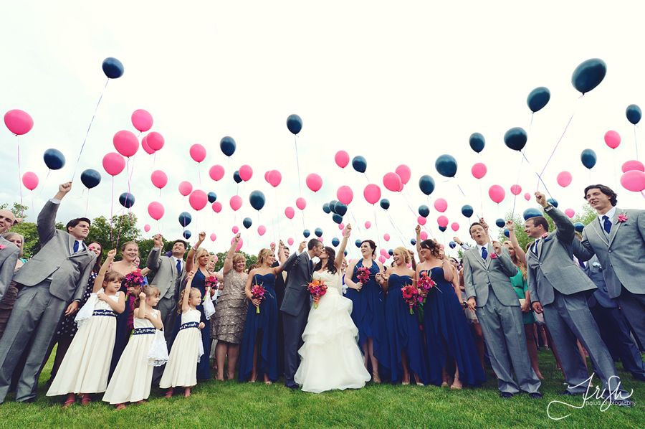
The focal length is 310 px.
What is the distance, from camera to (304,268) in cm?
589

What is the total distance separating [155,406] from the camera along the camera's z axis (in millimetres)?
4148

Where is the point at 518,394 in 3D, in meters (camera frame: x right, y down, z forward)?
(2.87, 2.63, 4.46)

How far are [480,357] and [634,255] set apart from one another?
2872mm

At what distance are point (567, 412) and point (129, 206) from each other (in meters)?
9.78

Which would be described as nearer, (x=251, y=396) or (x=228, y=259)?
(x=251, y=396)

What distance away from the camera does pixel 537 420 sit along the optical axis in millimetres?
3463

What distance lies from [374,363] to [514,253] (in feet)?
11.8

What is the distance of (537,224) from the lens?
503 centimetres

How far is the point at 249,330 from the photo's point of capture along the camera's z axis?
577 centimetres

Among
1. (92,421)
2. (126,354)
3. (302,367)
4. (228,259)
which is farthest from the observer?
(228,259)

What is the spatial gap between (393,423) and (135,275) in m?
4.40

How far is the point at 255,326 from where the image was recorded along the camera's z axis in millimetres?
5766

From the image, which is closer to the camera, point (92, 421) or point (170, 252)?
point (92, 421)

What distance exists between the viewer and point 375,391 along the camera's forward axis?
4.72m

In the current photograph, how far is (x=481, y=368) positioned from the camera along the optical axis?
5023 millimetres

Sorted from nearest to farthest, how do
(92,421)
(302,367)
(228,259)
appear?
(92,421), (302,367), (228,259)

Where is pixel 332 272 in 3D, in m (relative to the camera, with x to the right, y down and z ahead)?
(0.21, 1.17, 6.17)

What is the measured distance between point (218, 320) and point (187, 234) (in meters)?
8.97

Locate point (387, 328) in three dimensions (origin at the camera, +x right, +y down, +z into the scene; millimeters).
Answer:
(1199, 2100, 5641)

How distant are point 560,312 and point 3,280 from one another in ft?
27.2

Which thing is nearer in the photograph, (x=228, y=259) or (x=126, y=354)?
(x=126, y=354)

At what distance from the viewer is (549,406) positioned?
387cm
